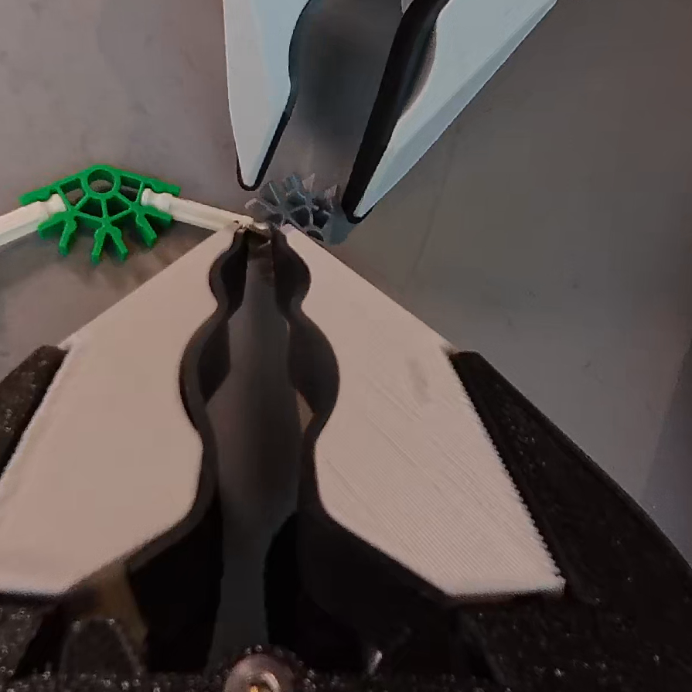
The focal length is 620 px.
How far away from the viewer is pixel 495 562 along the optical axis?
2.81 inches

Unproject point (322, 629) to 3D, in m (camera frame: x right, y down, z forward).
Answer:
(-0.007, 0.063, 0.146)

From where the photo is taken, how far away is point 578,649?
0.213ft

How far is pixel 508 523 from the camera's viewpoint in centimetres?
7.6

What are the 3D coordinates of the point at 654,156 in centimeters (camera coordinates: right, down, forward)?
(9.8, -6.3, 21.4)

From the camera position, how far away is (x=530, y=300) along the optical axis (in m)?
0.19

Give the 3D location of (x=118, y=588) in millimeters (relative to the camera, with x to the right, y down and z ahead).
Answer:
(-24, 25, 64)

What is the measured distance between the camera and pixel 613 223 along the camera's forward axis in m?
0.20

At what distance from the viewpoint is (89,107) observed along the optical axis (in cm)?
15.3

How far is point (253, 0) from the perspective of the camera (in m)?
0.12

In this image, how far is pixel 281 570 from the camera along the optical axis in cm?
14.7

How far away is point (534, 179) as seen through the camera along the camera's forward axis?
0.20m
